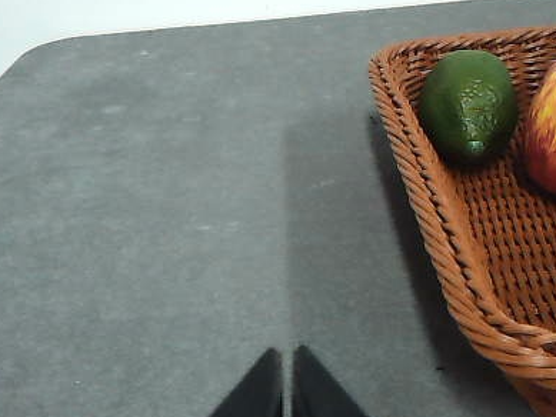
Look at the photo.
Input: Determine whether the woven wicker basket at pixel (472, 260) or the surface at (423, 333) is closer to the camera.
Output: the woven wicker basket at pixel (472, 260)
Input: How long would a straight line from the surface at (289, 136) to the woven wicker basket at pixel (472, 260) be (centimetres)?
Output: 25.1 centimeters
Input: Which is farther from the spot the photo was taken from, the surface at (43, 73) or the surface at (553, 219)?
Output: the surface at (43, 73)
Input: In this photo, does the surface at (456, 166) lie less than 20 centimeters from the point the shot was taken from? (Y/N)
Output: N
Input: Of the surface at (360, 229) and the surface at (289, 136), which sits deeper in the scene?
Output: the surface at (289, 136)
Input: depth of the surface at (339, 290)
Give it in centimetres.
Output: 31.7 centimeters
